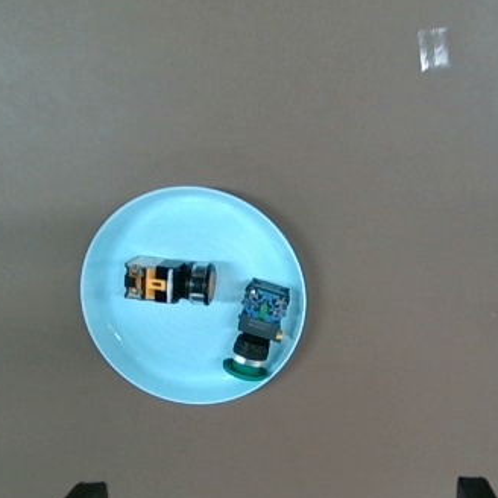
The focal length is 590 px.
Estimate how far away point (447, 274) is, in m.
0.488
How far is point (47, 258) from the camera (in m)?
0.493
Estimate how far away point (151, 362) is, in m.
0.507
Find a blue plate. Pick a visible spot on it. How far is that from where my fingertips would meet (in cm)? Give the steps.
Where the fingertips would meet: pixel (286, 491), depth ≈ 16.4 cm
Blue plate: pixel (169, 349), depth ≈ 50.5 cm
Forward = object depth − fingertip depth = 50.5 − 16.4 = 34.1 cm
Right of the fingertips ≈ -12.2 cm
Down from the fingertips ≈ 0.7 cm
Total distance = √(forward² + right² + down²) = √(34.1² + (-12.2)² + 0.7²) = 36.2 cm
